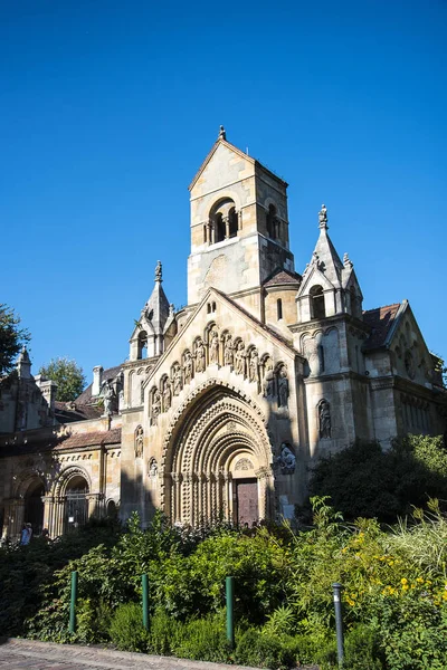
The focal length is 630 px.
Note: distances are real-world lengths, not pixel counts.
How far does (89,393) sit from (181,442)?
38.7m

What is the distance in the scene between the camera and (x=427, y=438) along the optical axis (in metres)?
23.5

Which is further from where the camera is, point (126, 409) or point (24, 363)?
point (24, 363)

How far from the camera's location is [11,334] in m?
36.3

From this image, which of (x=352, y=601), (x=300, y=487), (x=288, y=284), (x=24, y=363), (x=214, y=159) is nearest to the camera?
(x=352, y=601)

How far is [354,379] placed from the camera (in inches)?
950

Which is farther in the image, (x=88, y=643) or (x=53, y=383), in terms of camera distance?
(x=53, y=383)

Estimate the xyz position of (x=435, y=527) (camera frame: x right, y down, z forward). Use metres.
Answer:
(4.06, 3.70, 12.14)

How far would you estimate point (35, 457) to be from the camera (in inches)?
1389

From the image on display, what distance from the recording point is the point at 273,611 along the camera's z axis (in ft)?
39.4

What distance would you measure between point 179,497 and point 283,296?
392 inches

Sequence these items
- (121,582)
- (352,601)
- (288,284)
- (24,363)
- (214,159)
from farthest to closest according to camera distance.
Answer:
(24,363), (214,159), (288,284), (121,582), (352,601)

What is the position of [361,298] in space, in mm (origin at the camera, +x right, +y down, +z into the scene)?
(5928, -1560, 27203)

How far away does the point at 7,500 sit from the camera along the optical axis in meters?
35.8

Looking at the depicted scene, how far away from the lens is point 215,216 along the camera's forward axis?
32938mm

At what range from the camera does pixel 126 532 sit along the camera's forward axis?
64.3ft

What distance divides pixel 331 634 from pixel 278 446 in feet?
44.4

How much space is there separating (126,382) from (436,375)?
1578 centimetres

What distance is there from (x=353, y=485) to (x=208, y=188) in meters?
18.4

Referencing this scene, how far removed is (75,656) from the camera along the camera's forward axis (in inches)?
458

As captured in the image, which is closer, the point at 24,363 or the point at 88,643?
the point at 88,643

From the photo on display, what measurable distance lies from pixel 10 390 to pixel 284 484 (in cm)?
2430

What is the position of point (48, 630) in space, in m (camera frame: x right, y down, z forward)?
(-3.61, 6.10, 13.07)
